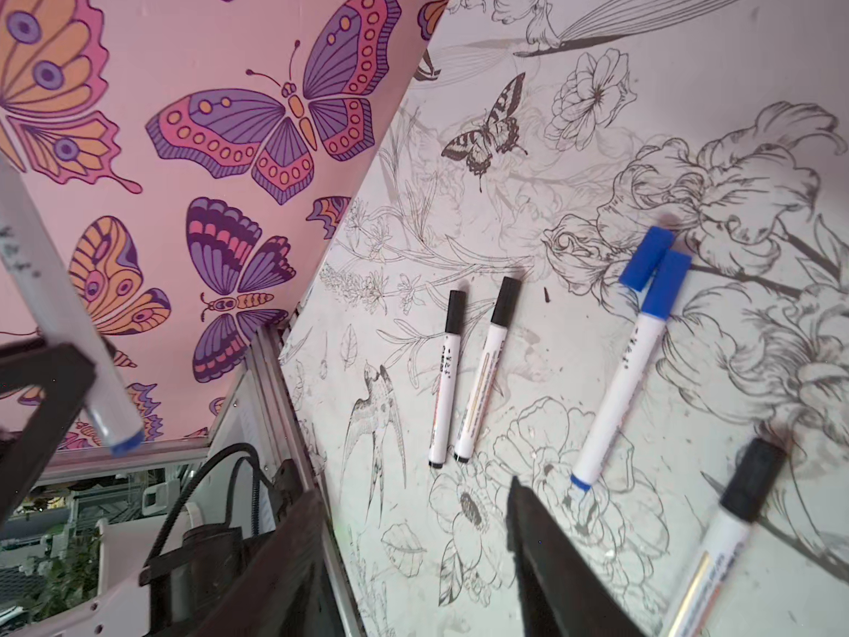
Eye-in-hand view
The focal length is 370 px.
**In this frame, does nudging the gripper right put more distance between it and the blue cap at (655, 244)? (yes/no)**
No.

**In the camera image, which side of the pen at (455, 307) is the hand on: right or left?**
Left.

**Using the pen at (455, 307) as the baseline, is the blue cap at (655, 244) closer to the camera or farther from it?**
Closer.

